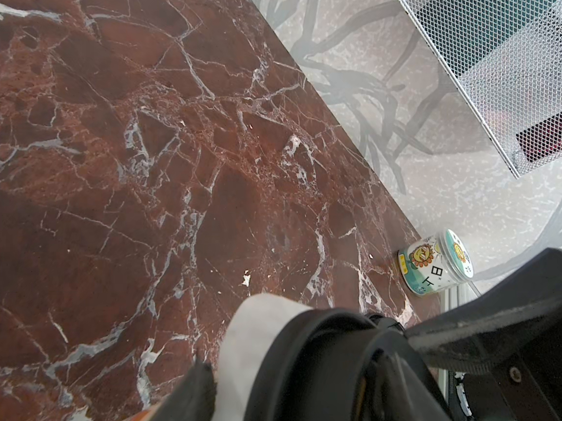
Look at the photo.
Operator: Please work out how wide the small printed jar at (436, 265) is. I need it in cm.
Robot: Around 10.6 cm, I'd say.
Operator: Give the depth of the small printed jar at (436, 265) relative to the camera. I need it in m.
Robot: About 0.505 m.
